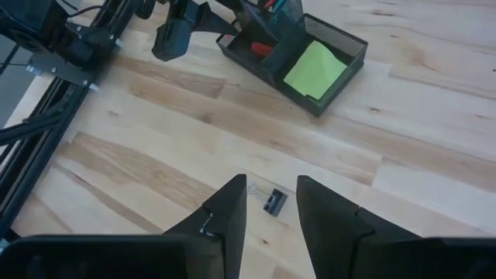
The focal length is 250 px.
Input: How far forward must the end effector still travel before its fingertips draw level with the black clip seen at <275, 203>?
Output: ~7.5 inches
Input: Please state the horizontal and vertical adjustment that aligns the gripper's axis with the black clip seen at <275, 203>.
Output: Right: 1.0 inches / down: 5.6 inches
